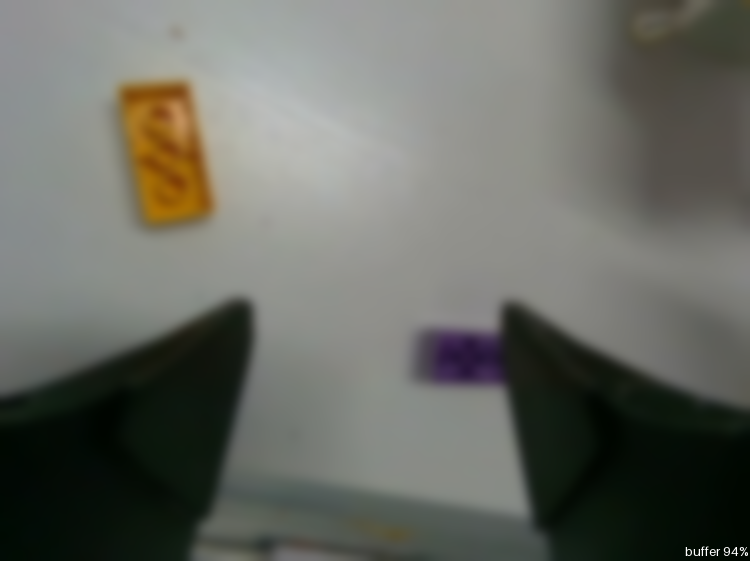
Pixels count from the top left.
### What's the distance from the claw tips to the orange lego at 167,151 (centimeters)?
15.5 centimeters

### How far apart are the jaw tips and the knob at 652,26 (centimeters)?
33.7 centimeters

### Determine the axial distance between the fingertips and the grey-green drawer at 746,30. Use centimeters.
23.5 centimeters

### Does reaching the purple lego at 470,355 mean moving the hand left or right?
right

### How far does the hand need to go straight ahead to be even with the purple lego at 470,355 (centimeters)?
6.8 centimeters

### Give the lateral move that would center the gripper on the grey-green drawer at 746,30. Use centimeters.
23.0 centimeters right

